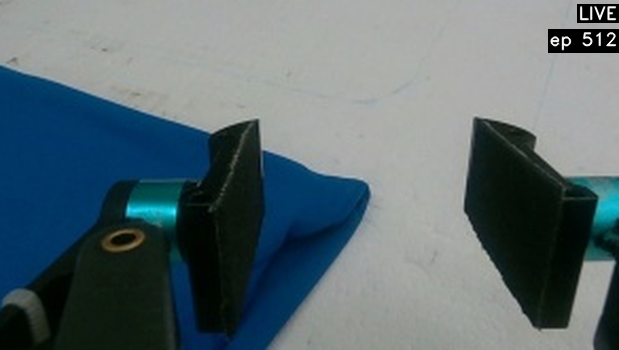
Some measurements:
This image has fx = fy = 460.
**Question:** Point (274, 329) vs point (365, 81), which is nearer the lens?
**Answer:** point (274, 329)

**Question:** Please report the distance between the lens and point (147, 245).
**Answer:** 6.9 cm

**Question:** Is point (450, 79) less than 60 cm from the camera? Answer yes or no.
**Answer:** yes

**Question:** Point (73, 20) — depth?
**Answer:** 39.2 cm

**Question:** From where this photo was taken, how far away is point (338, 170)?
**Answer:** 23.1 cm

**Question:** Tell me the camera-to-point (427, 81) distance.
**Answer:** 26.9 cm

